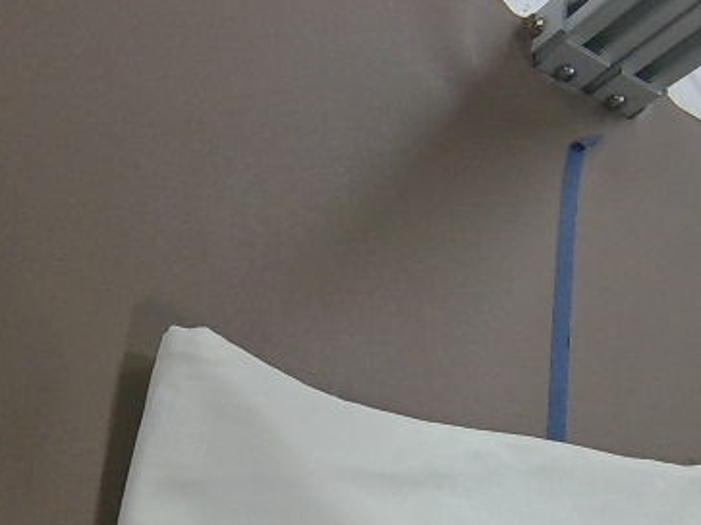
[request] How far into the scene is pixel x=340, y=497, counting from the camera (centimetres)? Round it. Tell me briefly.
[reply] Maybe 31 centimeters.
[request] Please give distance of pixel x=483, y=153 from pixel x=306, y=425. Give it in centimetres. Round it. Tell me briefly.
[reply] About 16 centimeters.
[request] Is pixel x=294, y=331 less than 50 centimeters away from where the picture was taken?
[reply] yes
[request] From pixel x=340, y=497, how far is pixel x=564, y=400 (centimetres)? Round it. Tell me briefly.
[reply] Around 12 centimeters, point to point.
